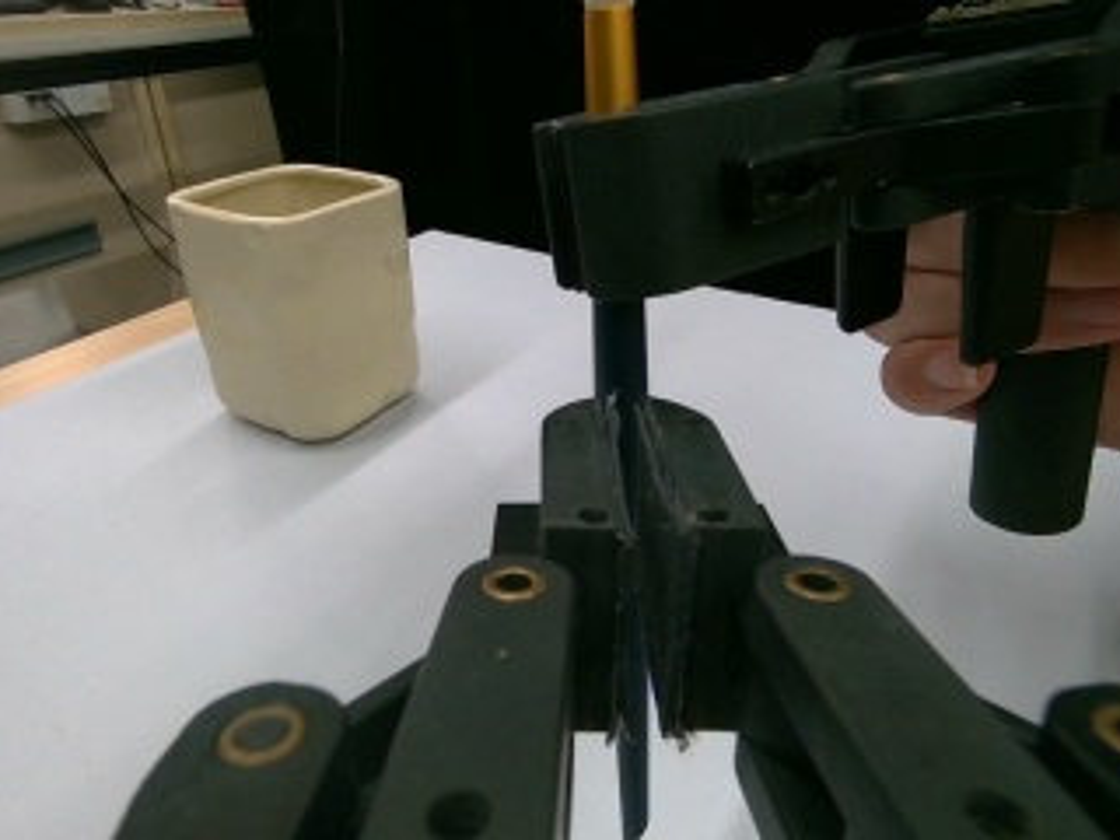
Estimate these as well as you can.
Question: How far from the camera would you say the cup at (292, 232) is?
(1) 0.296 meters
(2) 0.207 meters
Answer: (1) 0.296 meters

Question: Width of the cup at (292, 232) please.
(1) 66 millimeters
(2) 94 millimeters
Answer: (2) 94 millimeters

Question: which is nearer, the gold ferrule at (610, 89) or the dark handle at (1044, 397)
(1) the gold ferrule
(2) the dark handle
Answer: (1) the gold ferrule

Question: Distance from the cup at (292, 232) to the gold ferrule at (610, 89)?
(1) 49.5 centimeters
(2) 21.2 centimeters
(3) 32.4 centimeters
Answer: (2) 21.2 centimeters

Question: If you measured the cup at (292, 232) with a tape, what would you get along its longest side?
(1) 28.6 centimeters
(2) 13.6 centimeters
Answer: (2) 13.6 centimeters

